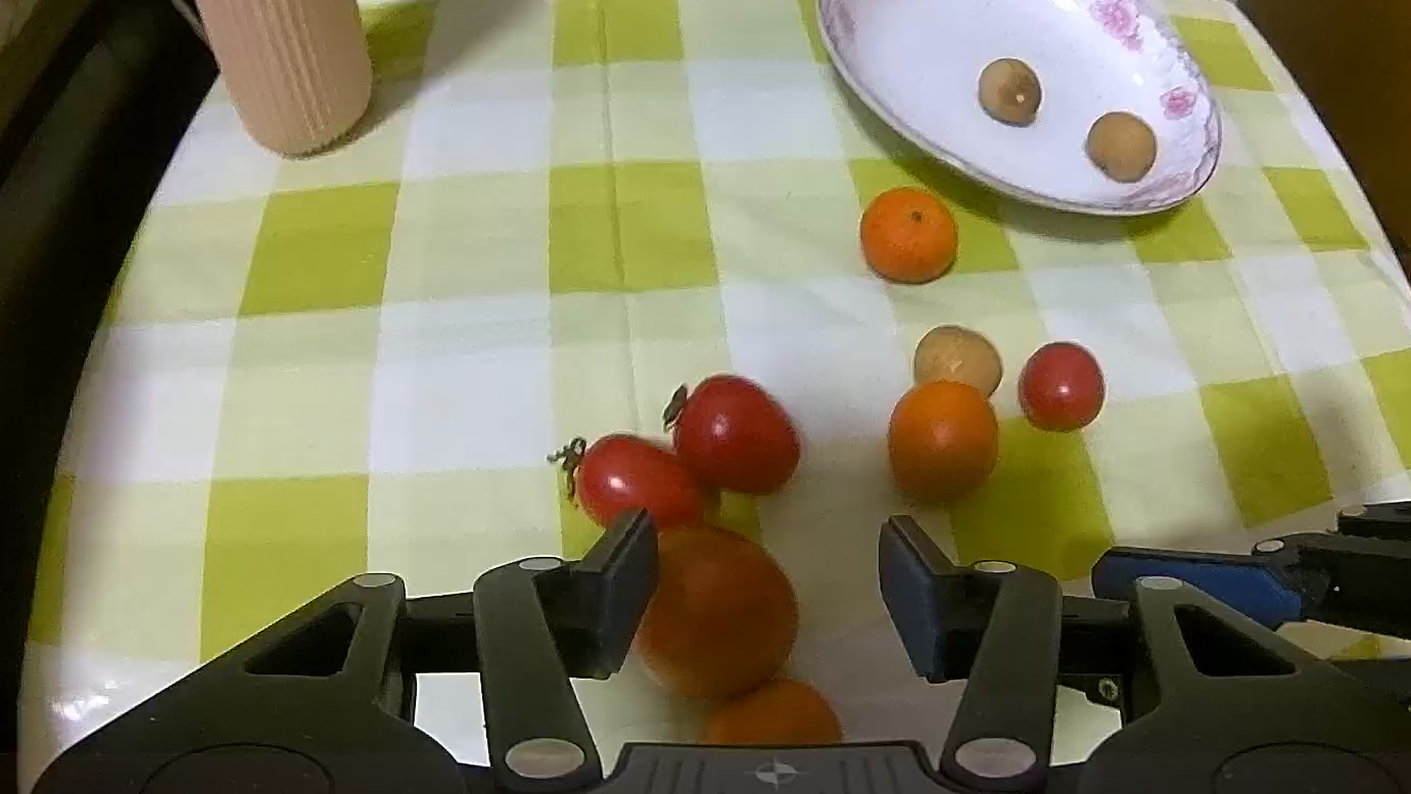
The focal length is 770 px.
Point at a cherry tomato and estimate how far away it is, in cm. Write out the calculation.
Position in the image: (1060, 384)
Endpoints: (1062, 342), (1062, 431)
Span in pixels = 431 - 342 = 89 px
Actual span ≈ 2.9 cm
Distance from the camera = focal length · actual span / span in pixels = 770 · 2.9 / 89 = 25.1 cm
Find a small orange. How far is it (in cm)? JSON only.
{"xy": [777, 714], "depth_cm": 16.2}
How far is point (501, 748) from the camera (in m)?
0.06
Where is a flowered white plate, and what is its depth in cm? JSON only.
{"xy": [909, 14], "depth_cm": 32.5}
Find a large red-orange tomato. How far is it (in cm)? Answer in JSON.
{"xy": [714, 612], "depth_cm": 16.2}
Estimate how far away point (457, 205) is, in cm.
25.2
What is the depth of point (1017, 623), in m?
0.09
